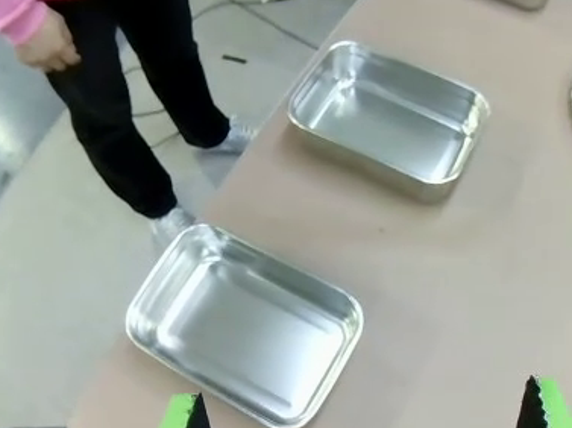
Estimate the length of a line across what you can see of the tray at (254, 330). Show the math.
Actual size ≈ 13.2 cm
Opposite edges: (206, 389), (279, 261)
Size in pixels = sqrt((279 - 206)^2 + (389 - 261)^2) = 147 px
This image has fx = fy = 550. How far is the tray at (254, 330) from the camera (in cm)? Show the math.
Depth = focal length * actual size / size in pixels = 550 * 13.2 / 147 = 49.4 cm
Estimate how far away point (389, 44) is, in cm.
63.4
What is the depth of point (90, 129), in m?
1.107
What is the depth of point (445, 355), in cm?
48.8
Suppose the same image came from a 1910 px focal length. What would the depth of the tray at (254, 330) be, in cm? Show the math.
Depth = focal length * actual size / size in pixels = 1910 * 13.2 / 147 = 171.5 cm
